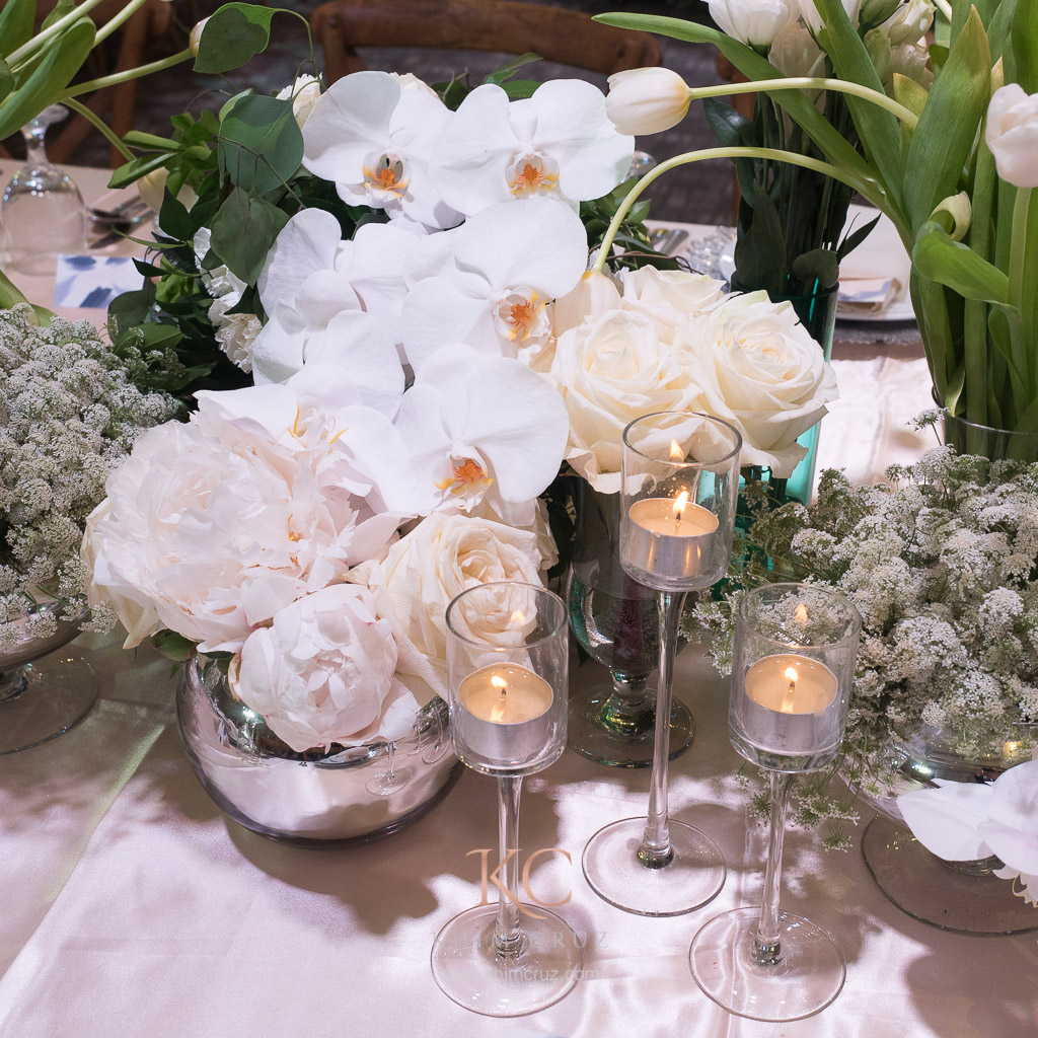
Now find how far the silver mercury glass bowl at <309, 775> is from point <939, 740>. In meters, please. 0.265
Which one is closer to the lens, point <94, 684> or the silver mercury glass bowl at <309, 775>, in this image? silver mercury glass bowl at <309, 775>
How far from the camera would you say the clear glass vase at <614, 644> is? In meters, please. 0.820
